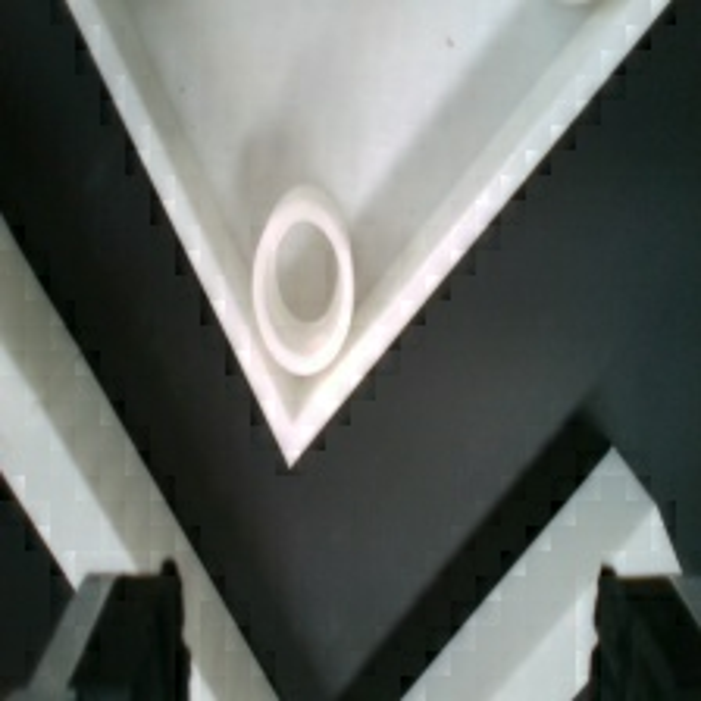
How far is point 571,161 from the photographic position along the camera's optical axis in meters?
0.180

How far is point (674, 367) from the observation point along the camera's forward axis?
19.6 centimetres

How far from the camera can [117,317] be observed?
0.181 metres

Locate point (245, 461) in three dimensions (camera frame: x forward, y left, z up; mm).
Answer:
(194, 43, -26)

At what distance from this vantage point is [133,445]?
0.185 metres

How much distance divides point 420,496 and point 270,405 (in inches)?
3.02

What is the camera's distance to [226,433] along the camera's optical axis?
7.54 inches

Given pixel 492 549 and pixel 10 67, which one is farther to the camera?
pixel 492 549

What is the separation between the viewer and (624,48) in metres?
0.142

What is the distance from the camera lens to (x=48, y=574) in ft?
0.662

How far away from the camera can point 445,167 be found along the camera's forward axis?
0.172 metres

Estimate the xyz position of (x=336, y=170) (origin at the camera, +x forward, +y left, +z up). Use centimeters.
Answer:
(17.1, 0.7, 3.4)

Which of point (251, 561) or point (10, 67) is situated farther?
point (251, 561)

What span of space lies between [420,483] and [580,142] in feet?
0.307

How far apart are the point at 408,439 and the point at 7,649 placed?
0.573 ft

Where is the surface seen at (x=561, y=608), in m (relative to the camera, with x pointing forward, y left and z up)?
(0.180, -0.075, -0.054)

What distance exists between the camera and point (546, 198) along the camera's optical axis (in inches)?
7.13

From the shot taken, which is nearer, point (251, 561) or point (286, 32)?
point (286, 32)

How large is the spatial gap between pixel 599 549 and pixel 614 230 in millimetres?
67

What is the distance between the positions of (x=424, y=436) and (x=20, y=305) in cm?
14.6

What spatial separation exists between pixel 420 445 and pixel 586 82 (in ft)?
0.310
